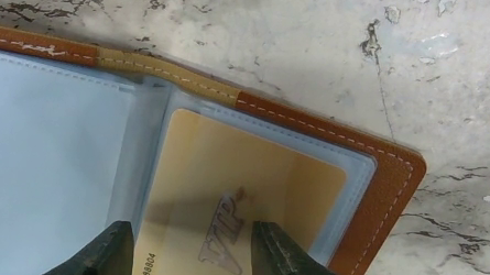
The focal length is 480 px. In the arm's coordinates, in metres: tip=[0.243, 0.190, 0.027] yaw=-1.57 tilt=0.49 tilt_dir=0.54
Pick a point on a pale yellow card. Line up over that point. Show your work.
Pale yellow card: pixel (232, 180)
Where the gripper would land: (199, 219)
Error right in the picture ~ 0.010 m
Error up in the picture ~ 0.015 m
Picture right, in the arm's axes = (cos(yaw), sin(yaw)) = (cos(-1.57), sin(-1.57)) = (0.001, -1.000)
Picture up, in the arm's axes = (-sin(yaw), cos(yaw)) = (1.000, 0.001)
Move = error right * picture right + error up * picture up = 0.010 * (0.001, -1.000) + 0.015 * (1.000, 0.001) = (0.015, -0.010) m
New position = tip + move = (0.243, 0.190) + (0.015, -0.010) = (0.258, 0.180) m
Distance to move = sqrt(0.015**2 + (-0.010)**2) = 0.018 m
Already lined up (within 0.02 m)? 0.018 < 0.02, so yes
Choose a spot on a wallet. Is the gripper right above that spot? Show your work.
Wallet: pixel (51, 136)
Where the gripper would land: (199, 219)
Error right in the picture ~ -0.044 m
Error up in the picture ~ 0.029 m
Picture right, in the arm's axes = (cos(yaw), sin(yaw)) = (cos(-1.57), sin(-1.57)) = (0.001, -1.000)
Picture up, in the arm's axes = (-sin(yaw), cos(yaw)) = (1.000, 0.001)
Move = error right * picture right + error up * picture up = -0.044 * (0.001, -1.000) + 0.029 * (1.000, 0.001) = (0.029, 0.044) m
New position = tip + move = (0.243, 0.190) + (0.029, 0.044) = (0.272, 0.234) m
Distance to move = sqrt(0.029**2 + 0.044**2) = 0.053 m
Lined up (within 0.02 m)? 0.053 >= 0.02, so no
